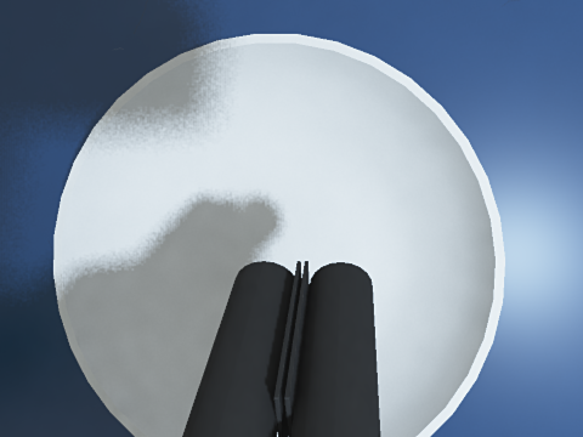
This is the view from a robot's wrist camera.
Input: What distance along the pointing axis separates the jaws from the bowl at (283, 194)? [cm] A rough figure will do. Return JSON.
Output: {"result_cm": 9}
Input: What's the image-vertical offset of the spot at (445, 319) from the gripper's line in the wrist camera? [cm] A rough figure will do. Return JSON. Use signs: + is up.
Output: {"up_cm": -5}
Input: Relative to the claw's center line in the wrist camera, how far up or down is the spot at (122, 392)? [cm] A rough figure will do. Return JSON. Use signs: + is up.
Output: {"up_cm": -8}
